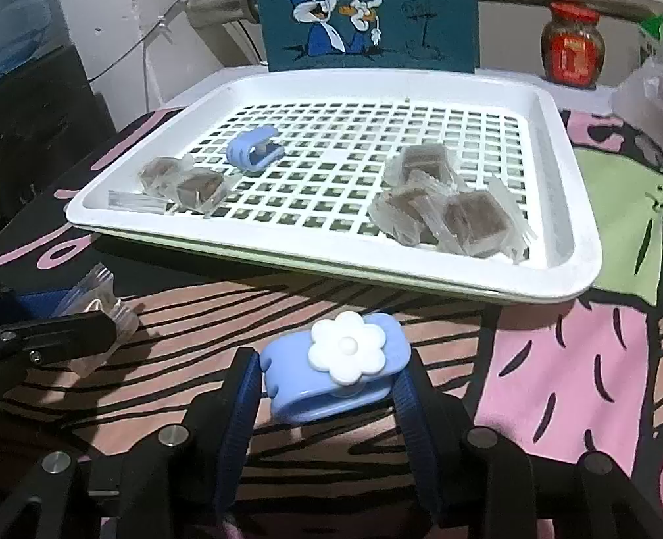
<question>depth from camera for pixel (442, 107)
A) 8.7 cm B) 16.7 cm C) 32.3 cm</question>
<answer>C</answer>
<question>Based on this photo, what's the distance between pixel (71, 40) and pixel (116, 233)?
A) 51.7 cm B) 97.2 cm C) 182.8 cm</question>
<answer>A</answer>
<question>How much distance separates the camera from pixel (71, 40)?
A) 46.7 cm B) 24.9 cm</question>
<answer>A</answer>
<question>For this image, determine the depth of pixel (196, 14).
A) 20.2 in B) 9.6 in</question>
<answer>A</answer>
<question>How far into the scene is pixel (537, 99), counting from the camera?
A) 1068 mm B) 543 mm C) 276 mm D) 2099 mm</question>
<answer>C</answer>
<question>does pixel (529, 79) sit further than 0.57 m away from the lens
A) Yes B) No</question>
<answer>B</answer>
